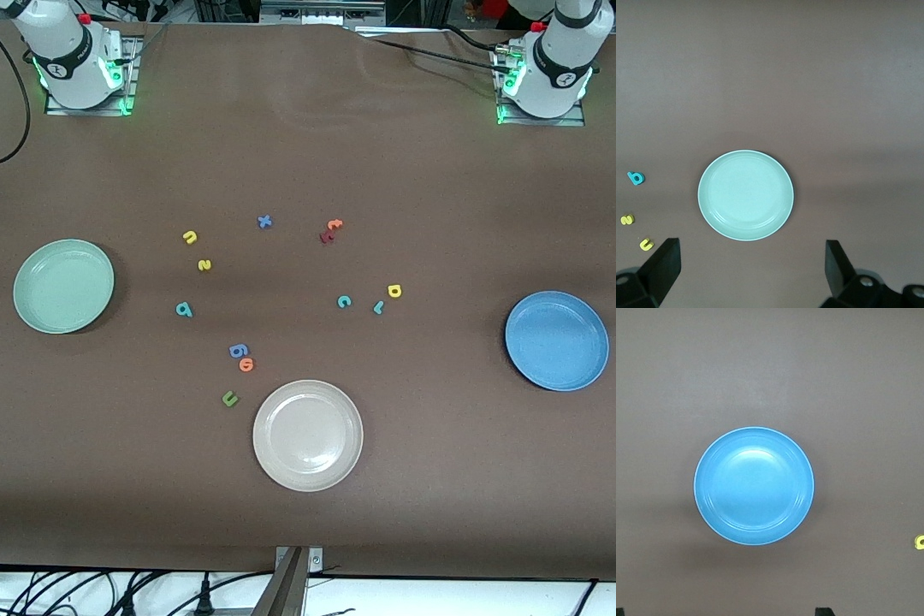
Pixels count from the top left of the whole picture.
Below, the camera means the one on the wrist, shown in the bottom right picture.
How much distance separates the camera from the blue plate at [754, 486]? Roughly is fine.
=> 22 inches
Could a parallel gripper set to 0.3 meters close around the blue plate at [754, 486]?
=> Yes
